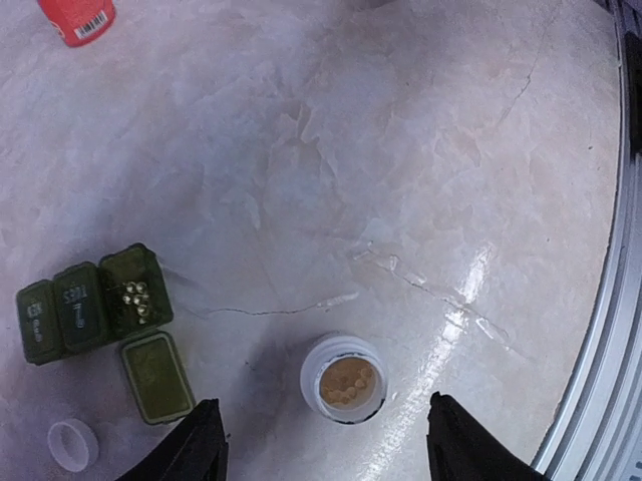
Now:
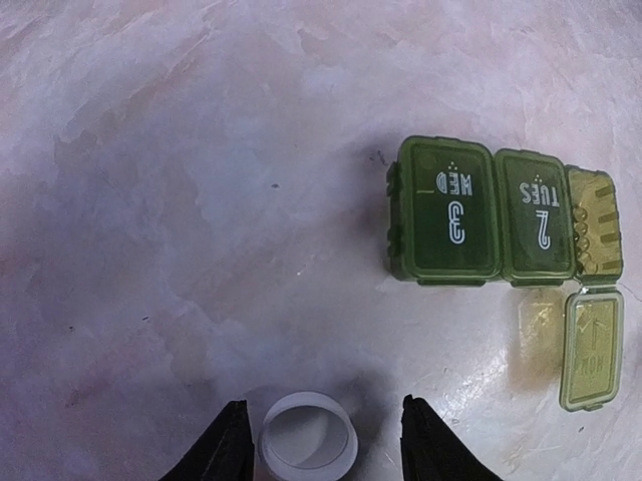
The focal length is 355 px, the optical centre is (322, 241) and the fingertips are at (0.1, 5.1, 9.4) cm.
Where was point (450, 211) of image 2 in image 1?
[34, 326]
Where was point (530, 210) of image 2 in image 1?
[69, 307]
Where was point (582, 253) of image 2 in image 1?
[123, 315]
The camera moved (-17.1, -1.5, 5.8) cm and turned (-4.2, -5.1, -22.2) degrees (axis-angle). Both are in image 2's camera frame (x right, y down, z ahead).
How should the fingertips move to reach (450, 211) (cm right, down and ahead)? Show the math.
Same point in image 1: (34, 326)
Lens distortion: too large to triangulate
Estimated depth ≈ 8.9 cm
Right of the camera ≈ 3.4 cm
Down from the camera ≈ -0.8 cm
From the fingertips = (right, down, depth) − fingertips = (3.4, -0.8, 8.9) − (0.1, 5.1, 9.4) = (3.3, -5.9, -0.5) cm
Between the fingers? no
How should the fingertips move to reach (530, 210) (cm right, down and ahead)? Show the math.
Same point in image 1: (69, 307)
Lens distortion: too large to triangulate
Estimated depth ≈ 9.1 cm
Right of the camera ≈ 6.1 cm
Down from the camera ≈ -0.9 cm
From the fingertips = (right, down, depth) − fingertips = (6.1, -0.9, 9.1) − (0.1, 5.1, 9.4) = (6.0, -6.0, -0.3) cm
Between the fingers? no
